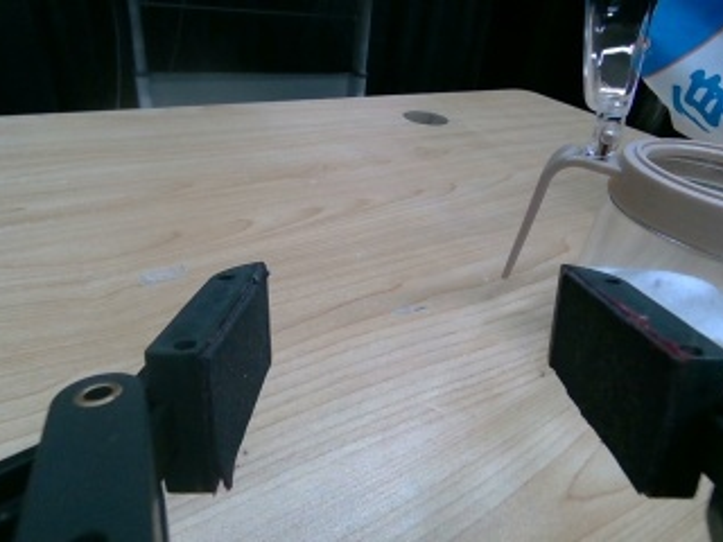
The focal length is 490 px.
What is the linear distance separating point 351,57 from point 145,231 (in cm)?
159.9

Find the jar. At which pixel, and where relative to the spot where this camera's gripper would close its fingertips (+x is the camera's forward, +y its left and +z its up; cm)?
[719, 213], offset (4.6, -10.7, 2.7)

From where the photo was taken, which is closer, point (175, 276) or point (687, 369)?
point (687, 369)

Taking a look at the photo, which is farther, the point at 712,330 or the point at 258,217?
the point at 258,217

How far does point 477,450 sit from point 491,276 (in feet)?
0.400

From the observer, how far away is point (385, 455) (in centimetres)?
17.5

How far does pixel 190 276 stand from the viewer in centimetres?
24.9

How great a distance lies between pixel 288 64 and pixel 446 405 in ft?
5.343

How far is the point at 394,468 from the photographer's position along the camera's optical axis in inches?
6.72

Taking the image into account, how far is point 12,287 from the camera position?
227 mm

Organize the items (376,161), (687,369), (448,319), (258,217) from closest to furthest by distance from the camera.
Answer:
(687,369) → (448,319) → (258,217) → (376,161)

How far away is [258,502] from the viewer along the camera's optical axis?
0.155 metres

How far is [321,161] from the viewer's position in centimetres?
39.4

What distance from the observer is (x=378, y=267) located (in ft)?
0.901

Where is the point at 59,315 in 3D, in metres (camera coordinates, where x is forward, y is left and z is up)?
(0.216, 0.133, -0.019)

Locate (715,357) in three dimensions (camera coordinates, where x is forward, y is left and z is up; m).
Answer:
(0.065, -0.048, -0.012)

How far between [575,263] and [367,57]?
159.8 cm

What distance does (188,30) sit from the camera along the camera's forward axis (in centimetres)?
145.8
